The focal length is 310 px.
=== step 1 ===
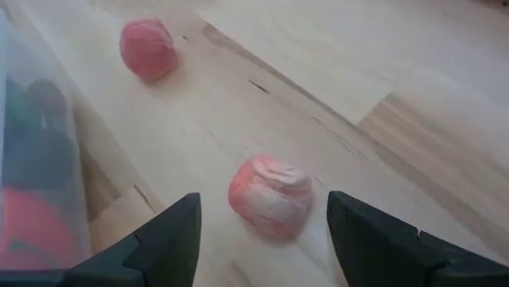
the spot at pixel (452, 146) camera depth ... 13 cm
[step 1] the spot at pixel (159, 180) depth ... 15 cm
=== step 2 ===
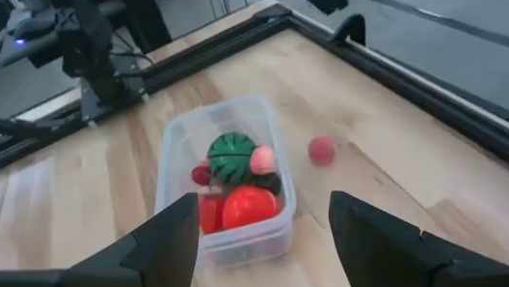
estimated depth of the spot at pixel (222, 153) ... 34 cm
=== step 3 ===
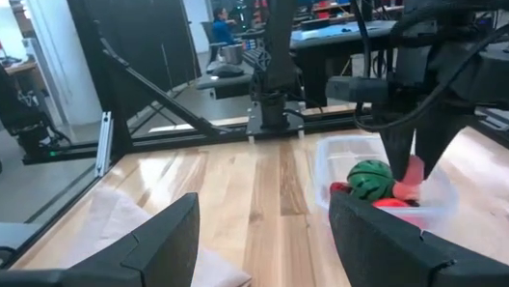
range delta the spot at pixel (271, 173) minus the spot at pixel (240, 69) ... -62 cm
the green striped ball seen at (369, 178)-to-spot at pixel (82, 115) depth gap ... 366 cm
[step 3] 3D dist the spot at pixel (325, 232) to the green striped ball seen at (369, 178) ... 9 cm
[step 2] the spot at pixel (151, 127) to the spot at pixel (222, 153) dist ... 22 cm
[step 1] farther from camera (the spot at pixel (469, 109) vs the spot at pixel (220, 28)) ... the spot at pixel (220, 28)
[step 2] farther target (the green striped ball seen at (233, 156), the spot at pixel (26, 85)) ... the spot at pixel (26, 85)
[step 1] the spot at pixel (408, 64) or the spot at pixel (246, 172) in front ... the spot at pixel (246, 172)
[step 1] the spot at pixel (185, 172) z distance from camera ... 15 cm
